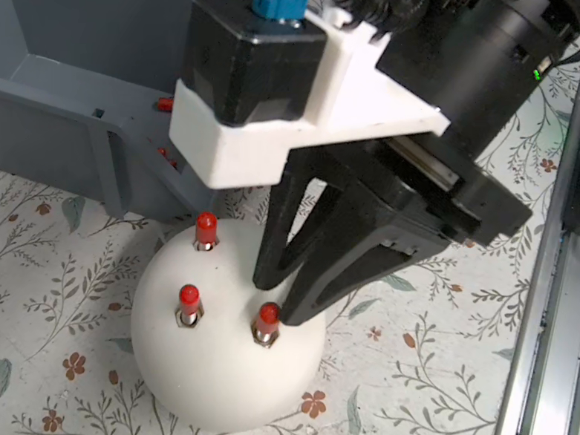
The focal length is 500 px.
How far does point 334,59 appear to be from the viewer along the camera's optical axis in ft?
0.464

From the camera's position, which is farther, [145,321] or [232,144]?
[145,321]

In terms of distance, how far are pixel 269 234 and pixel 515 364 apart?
0.259 meters

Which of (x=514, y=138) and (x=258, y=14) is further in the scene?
(x=514, y=138)

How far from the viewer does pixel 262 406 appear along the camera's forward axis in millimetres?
269

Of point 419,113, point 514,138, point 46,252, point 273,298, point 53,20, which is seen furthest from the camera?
point 514,138

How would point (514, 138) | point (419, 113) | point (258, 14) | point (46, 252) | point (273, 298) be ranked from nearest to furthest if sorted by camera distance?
point (258, 14)
point (419, 113)
point (273, 298)
point (46, 252)
point (514, 138)

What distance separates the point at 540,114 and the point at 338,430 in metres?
0.369

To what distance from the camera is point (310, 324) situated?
282 mm

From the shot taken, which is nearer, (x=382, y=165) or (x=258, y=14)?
(x=258, y=14)

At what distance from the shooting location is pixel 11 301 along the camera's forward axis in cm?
35.1

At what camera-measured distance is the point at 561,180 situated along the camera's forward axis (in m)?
0.502

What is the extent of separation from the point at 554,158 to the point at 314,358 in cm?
34.9

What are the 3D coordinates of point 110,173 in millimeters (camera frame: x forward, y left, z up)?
(347, 132, 30)

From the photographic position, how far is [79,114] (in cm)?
30.0

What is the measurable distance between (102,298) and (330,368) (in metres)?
0.176

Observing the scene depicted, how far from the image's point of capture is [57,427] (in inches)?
12.47

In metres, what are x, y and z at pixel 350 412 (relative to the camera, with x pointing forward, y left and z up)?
(0.359, -0.038, -0.126)

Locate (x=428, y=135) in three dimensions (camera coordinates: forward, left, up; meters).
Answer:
(0.184, -0.047, 0.027)

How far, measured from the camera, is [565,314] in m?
0.431

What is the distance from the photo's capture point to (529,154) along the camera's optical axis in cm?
51.3

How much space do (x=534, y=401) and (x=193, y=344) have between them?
0.873 feet
